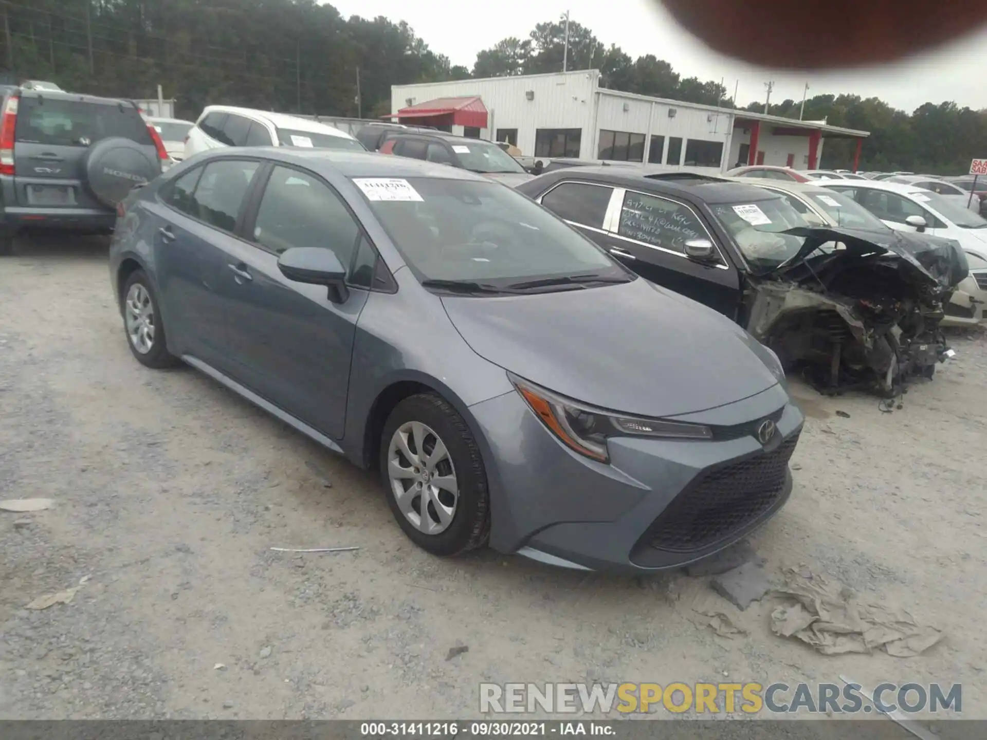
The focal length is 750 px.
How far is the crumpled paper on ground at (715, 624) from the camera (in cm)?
292.8
